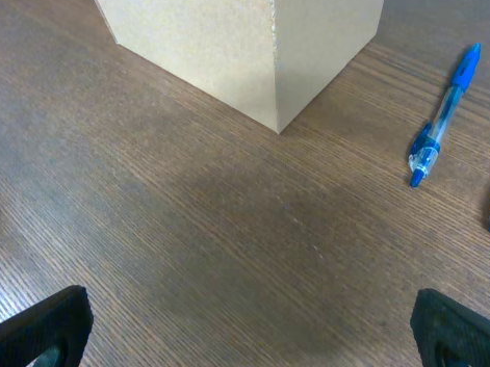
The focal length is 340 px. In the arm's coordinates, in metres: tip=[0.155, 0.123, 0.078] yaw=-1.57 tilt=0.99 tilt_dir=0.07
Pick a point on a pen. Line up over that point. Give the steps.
Pen: at (426, 148)
Going straight down, the gripper lands at: (270, 341)
Error right in the picture ~ 0.101 m
Error up in the picture ~ 0.110 m
Picture right, in the arm's axes = (cos(yaw), sin(yaw)) = (cos(-1.57), sin(-1.57)) = (0.001, -1.000)
Picture up, in the arm's axes = (-sin(yaw), cos(yaw)) = (1.000, 0.001)
Move = error right * picture right + error up * picture up = 0.101 * (0.001, -1.000) + 0.110 * (1.000, 0.001) = (0.110, -0.101) m
New position = tip + move = (0.155, 0.123) + (0.110, -0.101) = (0.265, 0.022) m
Distance to move = sqrt(0.110**2 + (-0.101)**2) = 0.149 m
Lined up before moving (within 0.02 m)? 0.149 >= 0.02, so no
